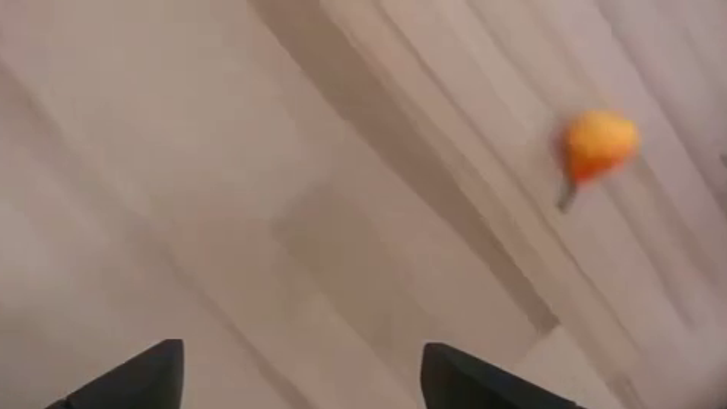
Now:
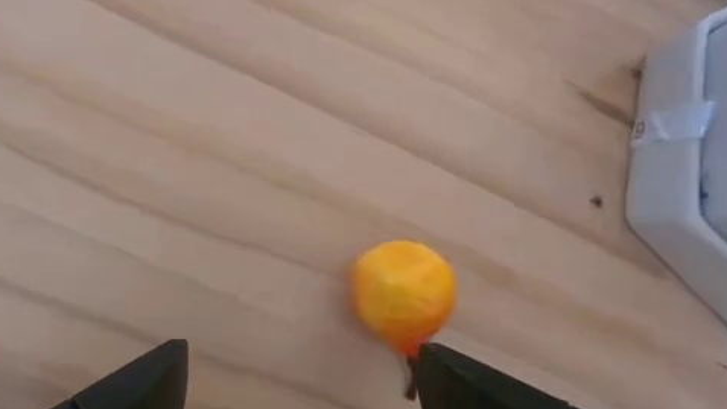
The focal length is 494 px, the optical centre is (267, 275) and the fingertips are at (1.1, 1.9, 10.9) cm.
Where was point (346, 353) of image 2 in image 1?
[543, 166]
